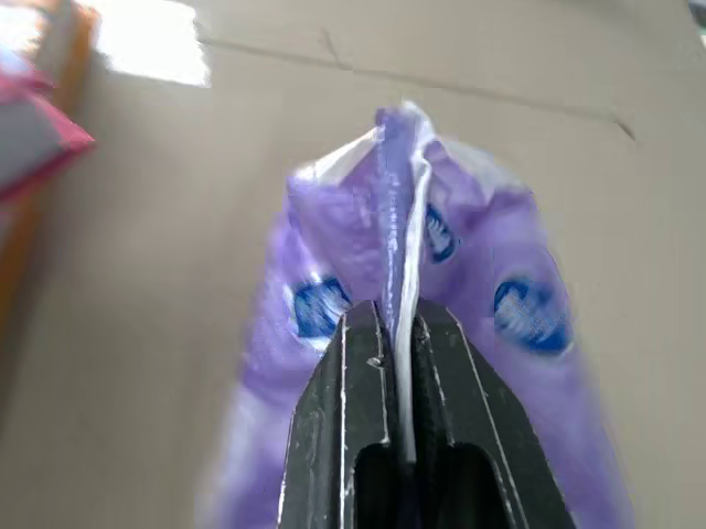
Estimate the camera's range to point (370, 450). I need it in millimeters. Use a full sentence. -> From the lens, point (370, 450) is about 58mm away.
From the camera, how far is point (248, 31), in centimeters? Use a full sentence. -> In camera coordinates, point (248, 31) has a depth of 23.7cm.
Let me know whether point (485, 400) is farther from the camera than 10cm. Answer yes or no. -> No.
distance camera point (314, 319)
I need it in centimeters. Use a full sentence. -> Point (314, 319) is at a depth of 11.9cm.
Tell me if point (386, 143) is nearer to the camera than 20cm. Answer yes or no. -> Yes.
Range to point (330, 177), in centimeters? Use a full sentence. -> Seen from the camera, point (330, 177) lies at a depth of 11.9cm.
